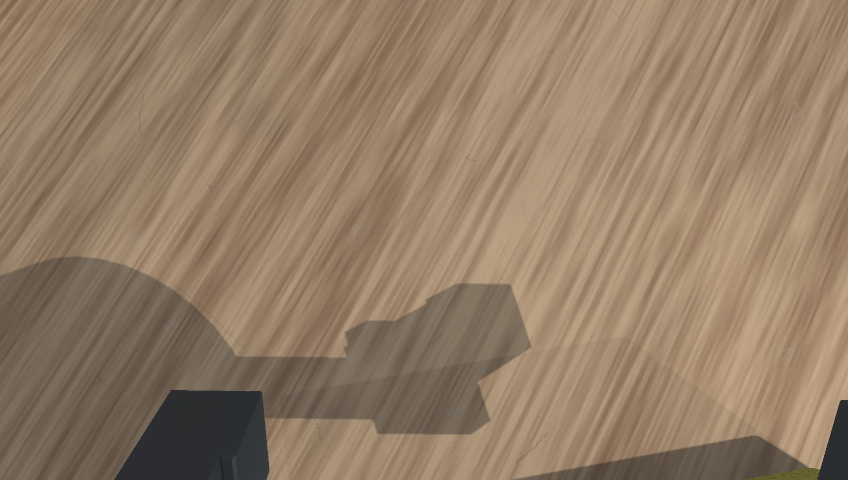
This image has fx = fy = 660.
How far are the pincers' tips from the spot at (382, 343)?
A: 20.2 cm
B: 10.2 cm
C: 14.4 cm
B

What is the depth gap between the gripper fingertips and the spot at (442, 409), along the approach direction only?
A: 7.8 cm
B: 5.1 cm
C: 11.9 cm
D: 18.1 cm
A

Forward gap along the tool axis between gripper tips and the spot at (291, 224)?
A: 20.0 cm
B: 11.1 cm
B

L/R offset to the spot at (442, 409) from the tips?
Left: 1.6 cm

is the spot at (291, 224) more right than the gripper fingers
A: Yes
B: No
B

